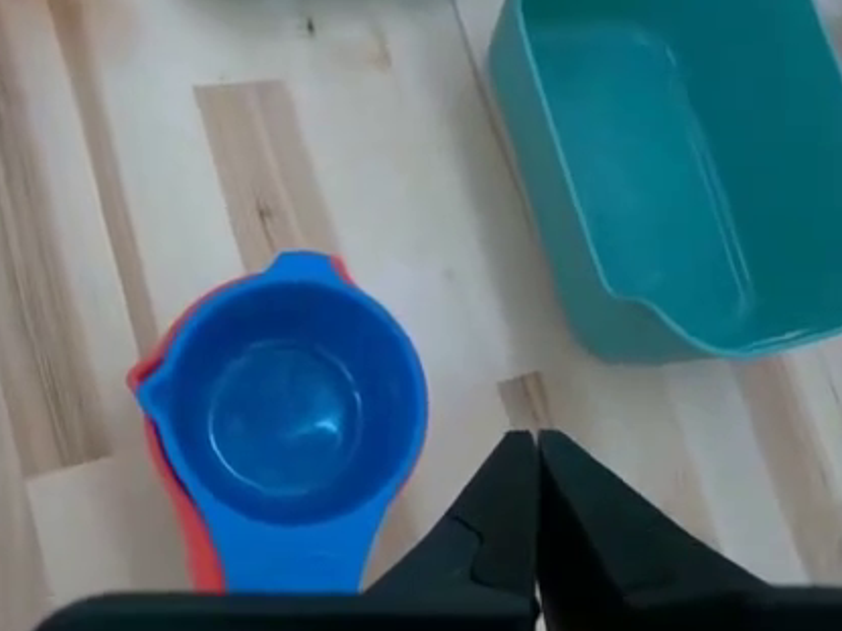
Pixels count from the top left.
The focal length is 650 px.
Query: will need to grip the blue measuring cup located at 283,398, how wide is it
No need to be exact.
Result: 8 cm
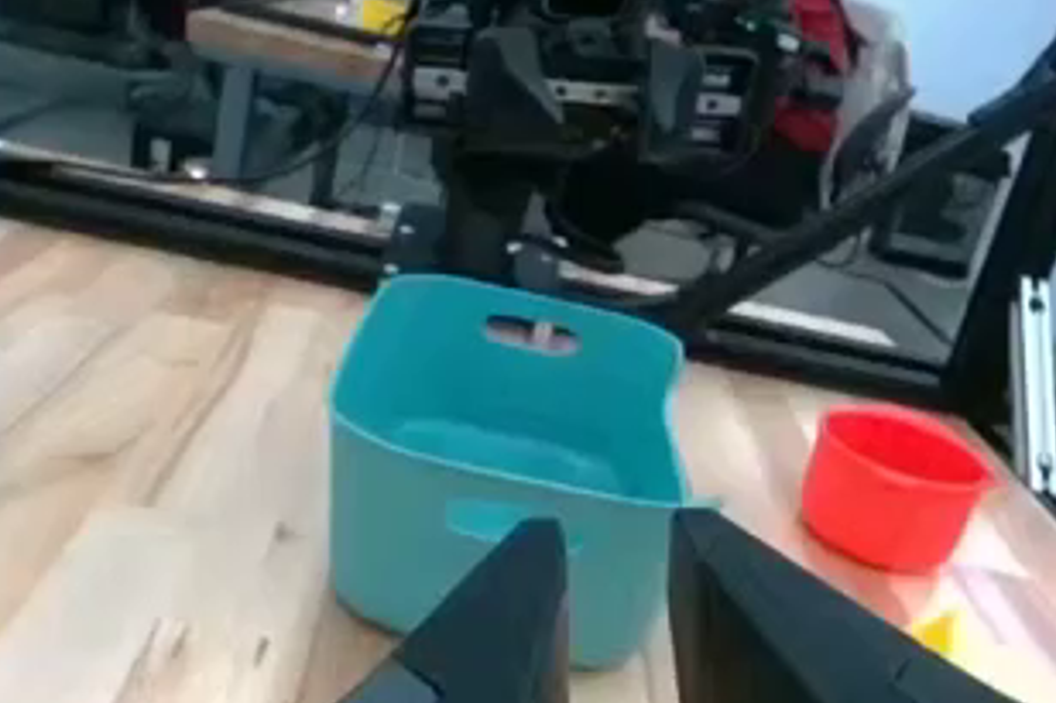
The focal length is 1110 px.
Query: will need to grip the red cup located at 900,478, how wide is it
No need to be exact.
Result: 8 cm
